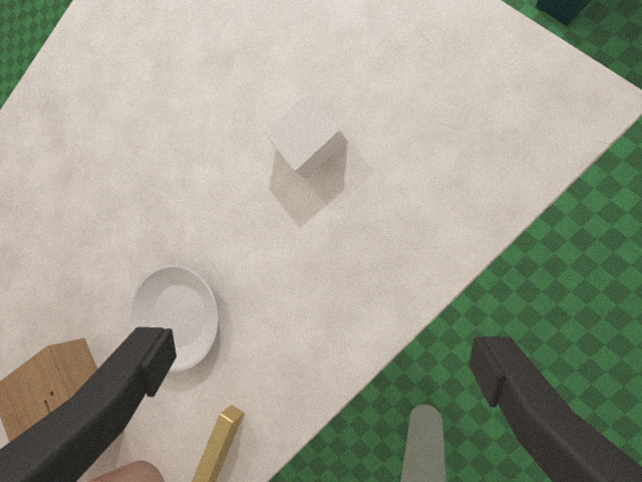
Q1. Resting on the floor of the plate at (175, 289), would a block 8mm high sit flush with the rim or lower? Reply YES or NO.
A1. YES

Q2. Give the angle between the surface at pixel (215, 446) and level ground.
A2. 1°

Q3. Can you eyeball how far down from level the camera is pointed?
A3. 73°

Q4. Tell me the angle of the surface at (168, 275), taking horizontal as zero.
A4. 30°

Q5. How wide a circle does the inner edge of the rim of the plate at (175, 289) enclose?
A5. 132mm

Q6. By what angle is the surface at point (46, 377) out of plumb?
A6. 90°

